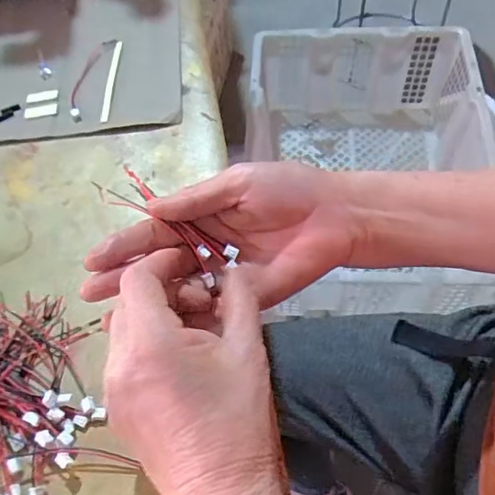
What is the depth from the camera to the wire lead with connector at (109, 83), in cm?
44.3
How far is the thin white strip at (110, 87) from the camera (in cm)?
44.3
